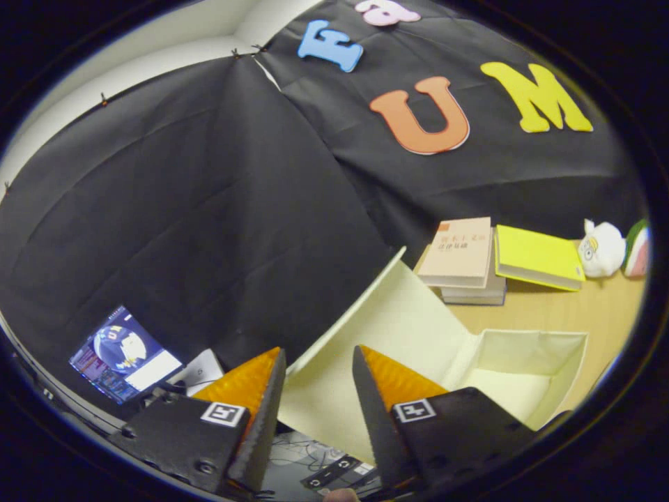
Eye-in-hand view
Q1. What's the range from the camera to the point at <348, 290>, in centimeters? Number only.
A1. 98.1

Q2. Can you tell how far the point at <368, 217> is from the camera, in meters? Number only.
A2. 1.023

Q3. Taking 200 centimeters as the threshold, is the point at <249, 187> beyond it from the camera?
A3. no

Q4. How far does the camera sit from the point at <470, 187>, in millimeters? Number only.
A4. 652

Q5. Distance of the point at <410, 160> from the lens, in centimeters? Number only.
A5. 74.1

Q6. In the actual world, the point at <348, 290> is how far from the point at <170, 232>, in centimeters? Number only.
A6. 77.3

